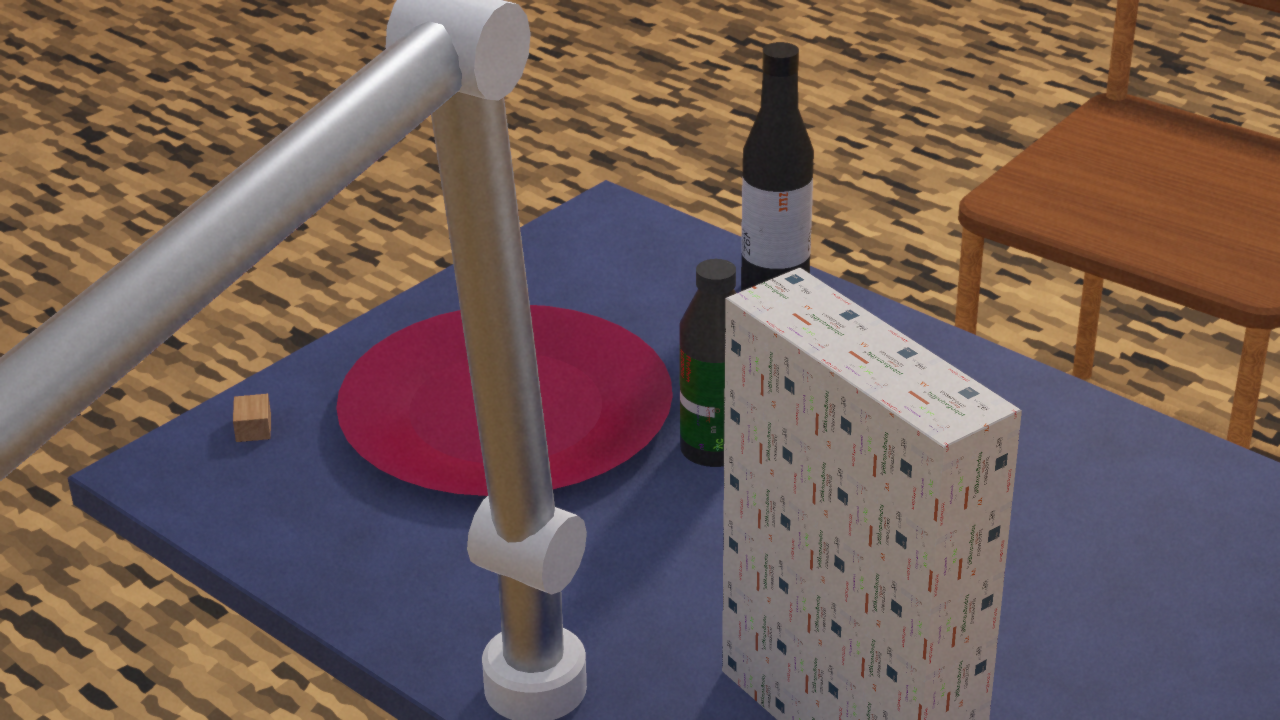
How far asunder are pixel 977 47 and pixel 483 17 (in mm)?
3093

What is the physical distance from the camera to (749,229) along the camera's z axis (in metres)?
1.789

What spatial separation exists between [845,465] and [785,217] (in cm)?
57.7

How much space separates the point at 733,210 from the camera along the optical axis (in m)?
3.547

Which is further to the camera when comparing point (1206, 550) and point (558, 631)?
point (1206, 550)

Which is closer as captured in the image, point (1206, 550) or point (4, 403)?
point (4, 403)

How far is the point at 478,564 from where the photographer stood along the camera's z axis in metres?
1.349

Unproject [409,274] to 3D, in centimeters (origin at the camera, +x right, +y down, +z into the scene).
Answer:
(-37.3, -13.8, 338.9)

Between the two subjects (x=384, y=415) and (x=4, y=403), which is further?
(x=384, y=415)

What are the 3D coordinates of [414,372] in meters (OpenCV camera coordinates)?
(-0.186, 0.010, 1.730)

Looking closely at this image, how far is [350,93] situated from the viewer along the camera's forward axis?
3.440 feet

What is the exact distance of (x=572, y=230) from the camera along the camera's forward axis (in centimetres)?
193.5

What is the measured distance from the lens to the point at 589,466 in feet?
5.276

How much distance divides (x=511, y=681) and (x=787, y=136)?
0.573 metres

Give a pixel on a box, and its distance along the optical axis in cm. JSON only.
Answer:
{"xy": [858, 513], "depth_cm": 122.7}

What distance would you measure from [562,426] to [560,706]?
332 millimetres

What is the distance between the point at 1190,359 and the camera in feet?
10.338

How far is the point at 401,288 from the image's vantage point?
3354 millimetres
